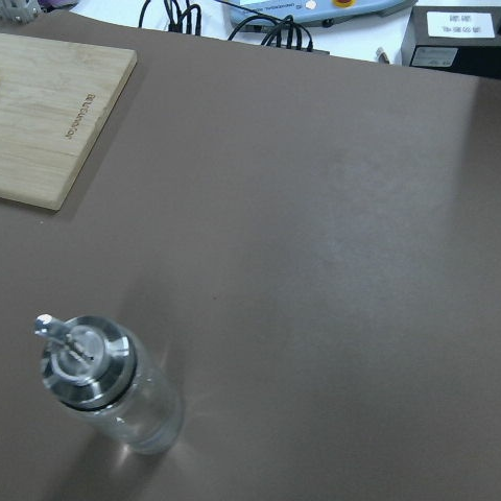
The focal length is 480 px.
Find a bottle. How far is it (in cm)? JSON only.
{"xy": [97, 367], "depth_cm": 25.9}
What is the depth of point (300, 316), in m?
0.434
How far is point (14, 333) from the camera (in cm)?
46.2
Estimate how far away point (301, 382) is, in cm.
40.7
